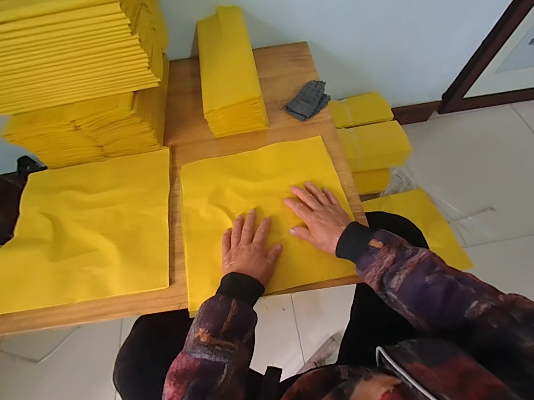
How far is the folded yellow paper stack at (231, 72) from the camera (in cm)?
57.6
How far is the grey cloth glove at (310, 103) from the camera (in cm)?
57.0
